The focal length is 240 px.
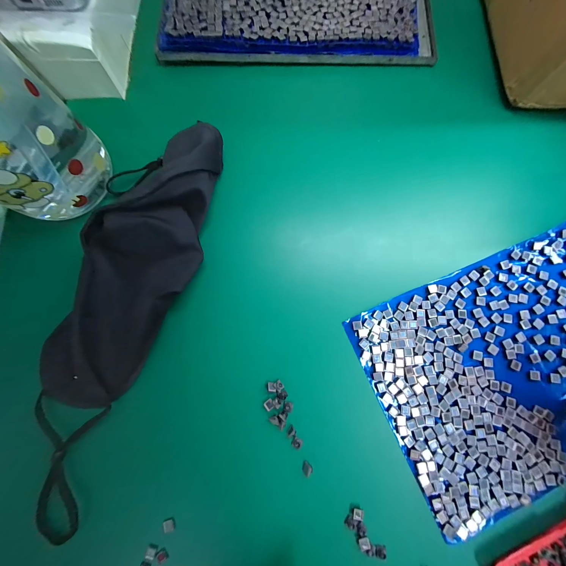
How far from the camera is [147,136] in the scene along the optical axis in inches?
8.40

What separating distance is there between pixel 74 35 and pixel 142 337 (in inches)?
8.69

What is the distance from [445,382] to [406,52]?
10.94 inches

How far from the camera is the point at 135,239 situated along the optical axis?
0.16 m

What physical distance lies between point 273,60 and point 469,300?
25.9cm

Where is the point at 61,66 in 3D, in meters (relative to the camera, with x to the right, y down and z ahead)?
(-0.169, -0.165, 0.182)

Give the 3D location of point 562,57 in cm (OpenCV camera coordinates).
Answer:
(19.5, -15.7, 16.6)

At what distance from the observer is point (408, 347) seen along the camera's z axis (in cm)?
16.8

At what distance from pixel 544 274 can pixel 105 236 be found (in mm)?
311

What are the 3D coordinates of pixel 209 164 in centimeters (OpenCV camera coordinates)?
(-5.5, -8.8, 17.7)

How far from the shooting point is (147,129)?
8.38 inches

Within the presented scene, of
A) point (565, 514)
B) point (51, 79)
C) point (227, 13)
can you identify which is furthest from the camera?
point (227, 13)

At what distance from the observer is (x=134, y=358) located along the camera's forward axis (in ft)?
0.52

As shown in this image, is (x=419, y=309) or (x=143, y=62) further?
(x=143, y=62)

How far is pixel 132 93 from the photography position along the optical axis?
21.3cm

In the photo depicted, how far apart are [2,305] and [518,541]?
41.4 cm

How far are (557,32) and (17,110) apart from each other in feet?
1.21

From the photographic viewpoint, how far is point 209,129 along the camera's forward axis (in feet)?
0.59

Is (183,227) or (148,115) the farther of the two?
(148,115)

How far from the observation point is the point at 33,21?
16.5cm

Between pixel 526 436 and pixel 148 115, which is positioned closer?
pixel 526 436

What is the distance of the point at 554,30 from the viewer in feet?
0.55

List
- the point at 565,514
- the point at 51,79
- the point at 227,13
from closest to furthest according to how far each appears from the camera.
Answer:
the point at 565,514
the point at 51,79
the point at 227,13
